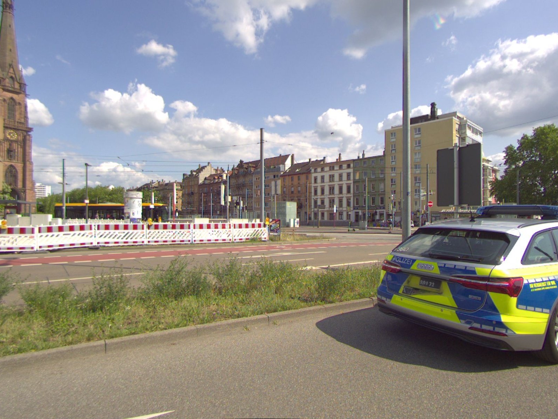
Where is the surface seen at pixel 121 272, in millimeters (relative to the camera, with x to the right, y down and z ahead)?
(-4108, 1576, 8806)

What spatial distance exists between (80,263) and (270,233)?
11.6 m

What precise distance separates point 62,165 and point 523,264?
130ft

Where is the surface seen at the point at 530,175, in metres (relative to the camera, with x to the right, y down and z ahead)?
(49.82, -6.48, 70.04)

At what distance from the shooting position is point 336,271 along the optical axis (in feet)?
25.8

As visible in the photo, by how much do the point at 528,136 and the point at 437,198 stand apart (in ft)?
252

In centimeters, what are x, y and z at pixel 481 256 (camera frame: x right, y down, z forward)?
(210, 47, 364)

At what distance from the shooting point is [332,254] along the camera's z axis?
43.7ft

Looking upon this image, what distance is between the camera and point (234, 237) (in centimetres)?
1816

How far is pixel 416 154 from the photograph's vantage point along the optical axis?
265 feet

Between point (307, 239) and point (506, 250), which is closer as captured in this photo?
point (506, 250)

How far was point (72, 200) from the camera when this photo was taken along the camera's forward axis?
36307 millimetres

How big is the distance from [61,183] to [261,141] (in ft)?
77.8

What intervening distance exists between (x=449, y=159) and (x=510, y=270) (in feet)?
23.1

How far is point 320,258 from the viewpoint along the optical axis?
1213 centimetres

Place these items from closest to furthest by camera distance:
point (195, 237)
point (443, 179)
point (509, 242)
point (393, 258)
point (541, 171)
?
point (509, 242)
point (393, 258)
point (443, 179)
point (195, 237)
point (541, 171)

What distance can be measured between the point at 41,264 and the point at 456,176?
39.6ft

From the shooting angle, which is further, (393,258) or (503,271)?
(393,258)

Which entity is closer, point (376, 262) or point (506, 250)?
point (506, 250)

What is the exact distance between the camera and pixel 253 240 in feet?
60.1

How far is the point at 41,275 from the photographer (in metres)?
8.10

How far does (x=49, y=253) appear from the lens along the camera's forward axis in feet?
39.9

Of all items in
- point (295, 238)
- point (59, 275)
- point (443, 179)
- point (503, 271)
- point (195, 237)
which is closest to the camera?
point (503, 271)
